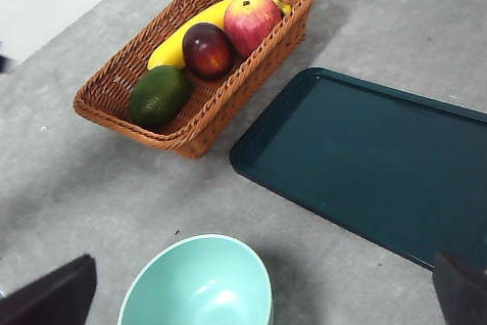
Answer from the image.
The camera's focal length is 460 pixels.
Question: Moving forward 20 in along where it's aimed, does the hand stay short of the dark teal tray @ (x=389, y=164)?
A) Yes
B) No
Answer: B

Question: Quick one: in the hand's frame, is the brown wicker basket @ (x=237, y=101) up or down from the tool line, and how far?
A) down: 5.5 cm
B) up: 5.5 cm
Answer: A

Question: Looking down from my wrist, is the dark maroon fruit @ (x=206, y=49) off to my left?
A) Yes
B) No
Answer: A

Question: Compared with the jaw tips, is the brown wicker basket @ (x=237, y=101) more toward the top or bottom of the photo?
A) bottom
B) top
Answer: B

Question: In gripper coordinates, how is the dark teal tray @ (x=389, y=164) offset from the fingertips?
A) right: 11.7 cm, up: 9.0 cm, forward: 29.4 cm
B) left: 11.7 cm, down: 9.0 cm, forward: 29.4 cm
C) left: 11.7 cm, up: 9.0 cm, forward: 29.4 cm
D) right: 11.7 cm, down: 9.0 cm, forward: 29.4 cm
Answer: D

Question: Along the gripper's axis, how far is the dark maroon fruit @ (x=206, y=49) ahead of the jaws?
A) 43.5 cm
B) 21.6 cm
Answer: A

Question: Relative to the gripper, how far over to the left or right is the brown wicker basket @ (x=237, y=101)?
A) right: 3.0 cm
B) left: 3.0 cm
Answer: B

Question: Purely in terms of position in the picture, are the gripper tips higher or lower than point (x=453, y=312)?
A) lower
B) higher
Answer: B

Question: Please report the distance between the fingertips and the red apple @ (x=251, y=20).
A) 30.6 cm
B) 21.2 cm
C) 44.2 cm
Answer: C

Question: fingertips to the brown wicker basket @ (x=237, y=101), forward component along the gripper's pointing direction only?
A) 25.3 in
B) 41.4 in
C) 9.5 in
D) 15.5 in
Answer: D

